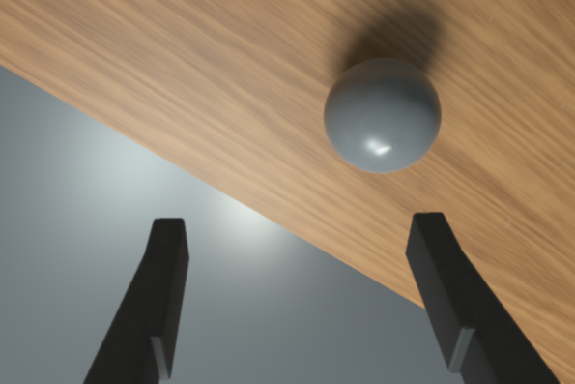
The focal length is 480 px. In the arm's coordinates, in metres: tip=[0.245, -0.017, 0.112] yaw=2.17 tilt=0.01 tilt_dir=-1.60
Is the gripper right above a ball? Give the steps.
Ball: pixel (382, 115)
Going straight down, the gripper lands at: (280, 58)
Offset right in the picture ≈ 0.043 m
Offset up in the picture ≈ -0.006 m
Picture right, in the arm's axes = (cos(yaw), sin(yaw)) = (cos(2.17), sin(2.17)) = (-0.564, 0.826)
Picture up, in the arm's axes = (-sin(yaw), cos(yaw)) = (-0.826, -0.564)
Move = offset right * picture right + offset up * picture up = 0.043 * (-0.564, 0.826) + (-0.006) * (-0.826, -0.564) = (-0.019, 0.039) m
New position = tip + move = (0.245, -0.017) + (-0.019, 0.039) = (0.226, 0.022) m
Length of the move = sqrt((-0.019)^2 + 0.039^2) = 0.043 m
Lined up (within 0.02 m)? 0.043 >= 0.02, so no
